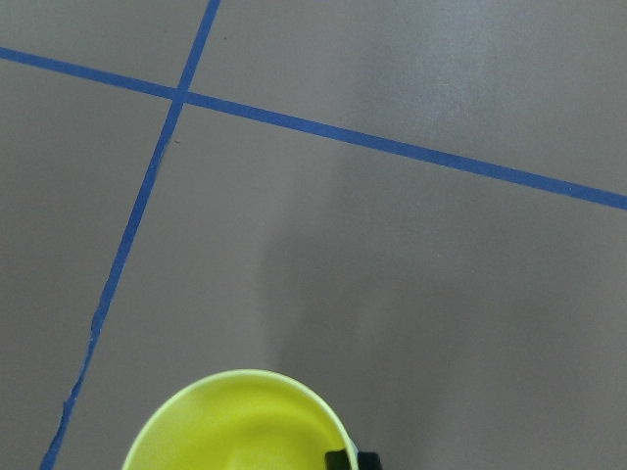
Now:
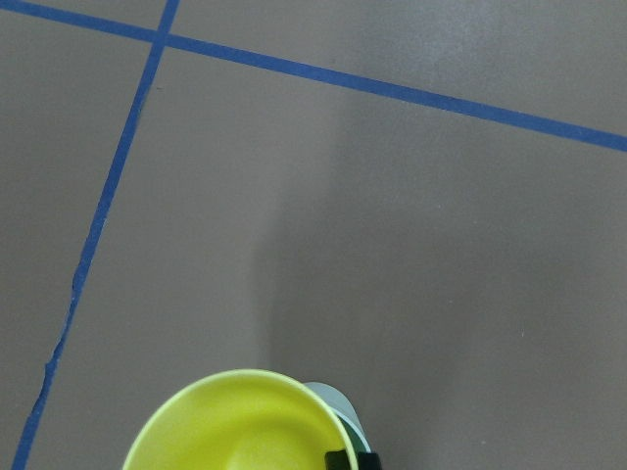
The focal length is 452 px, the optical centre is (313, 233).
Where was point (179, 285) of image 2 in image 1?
[193, 328]
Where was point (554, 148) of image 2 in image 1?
[546, 202]
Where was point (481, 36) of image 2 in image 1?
[477, 98]
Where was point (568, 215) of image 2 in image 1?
[560, 266]
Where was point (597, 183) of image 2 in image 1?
[587, 236]
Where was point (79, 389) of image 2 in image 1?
[95, 427]
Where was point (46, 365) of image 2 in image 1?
[64, 404]
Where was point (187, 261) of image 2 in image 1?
[201, 305]
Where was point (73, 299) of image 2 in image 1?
[92, 339]
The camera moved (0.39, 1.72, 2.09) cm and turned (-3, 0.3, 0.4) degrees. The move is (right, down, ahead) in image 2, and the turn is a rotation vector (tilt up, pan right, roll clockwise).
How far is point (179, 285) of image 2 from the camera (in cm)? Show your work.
Same point in image 1: (193, 328)
Lens distortion: small
With the camera's turn undone = (193, 328) rotated by (3, -0.3, -0.4) degrees = (192, 304)
Parallax in y = 304 - 285 = 19 px
Pixels from centre = 304 - 233 = 71 px
Depth = (focal length · move down - pixels from centre · move ahead) / parallax = (452 · 1.72 - 71 · 2.09) / 19 = (777.44 - 148.39) / 19 = 629.05 / 19 = 33.1 cm
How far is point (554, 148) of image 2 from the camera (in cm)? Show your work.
Same point in image 1: (546, 202)
Lens distortion: small
With the camera's turn undone = (546, 202) rotated by (3, -0.3, -0.4) degrees = (544, 177)
Parallax in y = 177 - 148 = 29 px
Pixels from centre = 177 - 233 = -56 px
Depth = (focal length · move down - pixels from centre · move ahead) / parallax = (452 · 1.72 - (-56) · 2.09) / 29 = (777.44 - (-117.04)) / 29 = 894.48 / 29 = 30.8 cm
